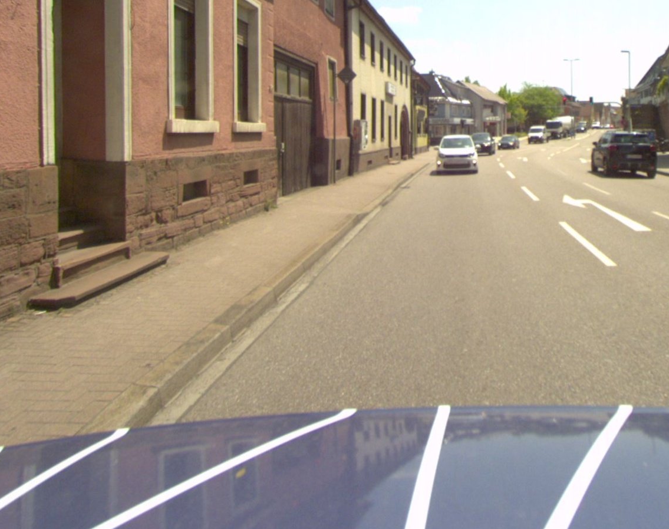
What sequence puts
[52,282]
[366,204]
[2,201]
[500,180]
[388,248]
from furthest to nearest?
[500,180], [366,204], [388,248], [52,282], [2,201]

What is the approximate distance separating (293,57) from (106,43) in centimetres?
708

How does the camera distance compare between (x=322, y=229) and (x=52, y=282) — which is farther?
(x=322, y=229)

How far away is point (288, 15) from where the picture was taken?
11.4m

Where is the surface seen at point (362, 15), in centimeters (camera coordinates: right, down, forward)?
(95, -877, 1798)

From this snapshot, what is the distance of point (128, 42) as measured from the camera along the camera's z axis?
18.9 feet

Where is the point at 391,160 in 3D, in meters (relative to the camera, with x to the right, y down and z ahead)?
(2.76, -4.92, 25.14)

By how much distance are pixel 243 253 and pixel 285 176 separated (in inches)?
206

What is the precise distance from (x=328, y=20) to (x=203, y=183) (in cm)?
933

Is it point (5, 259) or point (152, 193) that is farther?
point (152, 193)

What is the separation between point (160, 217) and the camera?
22.2 feet

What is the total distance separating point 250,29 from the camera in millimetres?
9231

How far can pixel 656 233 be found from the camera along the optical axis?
7.49 meters

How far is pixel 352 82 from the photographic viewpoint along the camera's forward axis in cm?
1431

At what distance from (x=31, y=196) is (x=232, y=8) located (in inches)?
191

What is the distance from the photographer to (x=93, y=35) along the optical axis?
5.61m

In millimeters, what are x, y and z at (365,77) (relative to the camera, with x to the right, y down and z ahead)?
(1089, -6675, 18663)

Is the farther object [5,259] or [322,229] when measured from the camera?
[322,229]

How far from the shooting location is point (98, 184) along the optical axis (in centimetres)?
593

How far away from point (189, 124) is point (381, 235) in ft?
11.5

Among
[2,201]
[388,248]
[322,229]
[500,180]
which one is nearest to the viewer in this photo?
[2,201]

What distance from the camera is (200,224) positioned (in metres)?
7.80

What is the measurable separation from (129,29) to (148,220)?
208 centimetres
